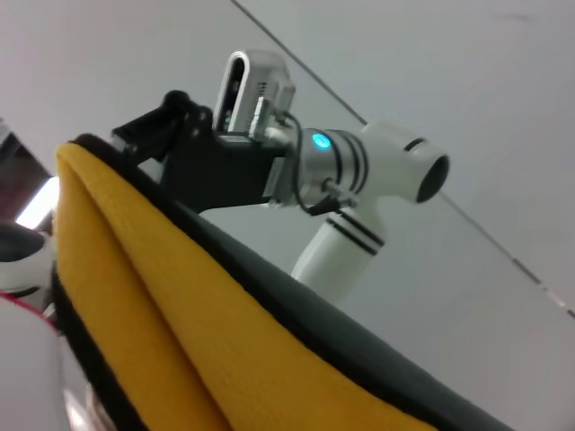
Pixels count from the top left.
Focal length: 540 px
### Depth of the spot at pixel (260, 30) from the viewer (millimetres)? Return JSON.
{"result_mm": 795}

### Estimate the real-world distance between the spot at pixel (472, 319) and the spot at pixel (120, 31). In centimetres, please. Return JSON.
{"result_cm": 66.4}

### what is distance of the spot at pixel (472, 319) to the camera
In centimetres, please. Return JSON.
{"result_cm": 70.5}

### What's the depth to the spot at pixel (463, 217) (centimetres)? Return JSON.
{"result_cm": 71.6}

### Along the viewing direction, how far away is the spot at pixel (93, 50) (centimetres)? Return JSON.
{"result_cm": 85.5}

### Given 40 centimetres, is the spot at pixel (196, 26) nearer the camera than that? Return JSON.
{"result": false}

